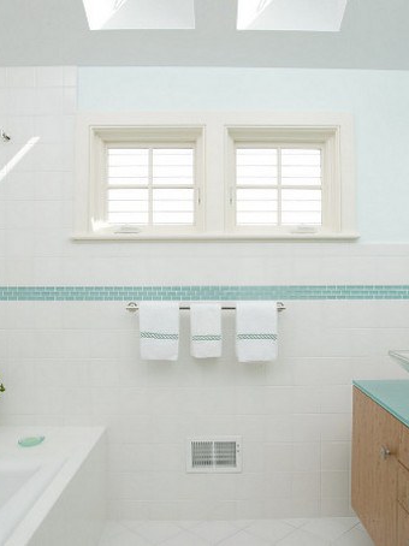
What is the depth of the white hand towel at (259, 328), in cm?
203.3
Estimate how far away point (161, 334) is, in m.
2.04
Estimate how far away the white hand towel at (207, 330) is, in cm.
203.3
